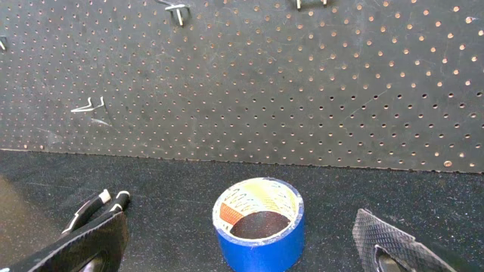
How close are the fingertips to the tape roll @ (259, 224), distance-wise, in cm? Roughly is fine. 20 cm
